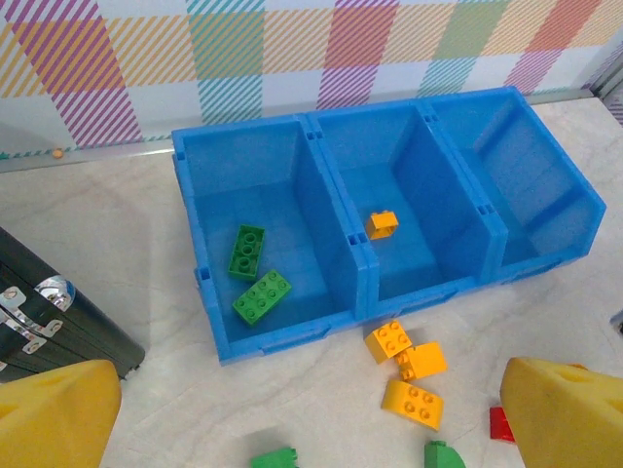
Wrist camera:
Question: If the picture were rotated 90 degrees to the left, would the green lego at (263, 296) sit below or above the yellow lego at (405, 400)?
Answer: Below

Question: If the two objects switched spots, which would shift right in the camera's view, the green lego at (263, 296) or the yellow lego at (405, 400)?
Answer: The green lego

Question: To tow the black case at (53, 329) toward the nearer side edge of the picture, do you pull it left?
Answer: Yes

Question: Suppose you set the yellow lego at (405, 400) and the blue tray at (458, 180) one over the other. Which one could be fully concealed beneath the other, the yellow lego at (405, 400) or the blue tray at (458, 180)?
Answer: The yellow lego

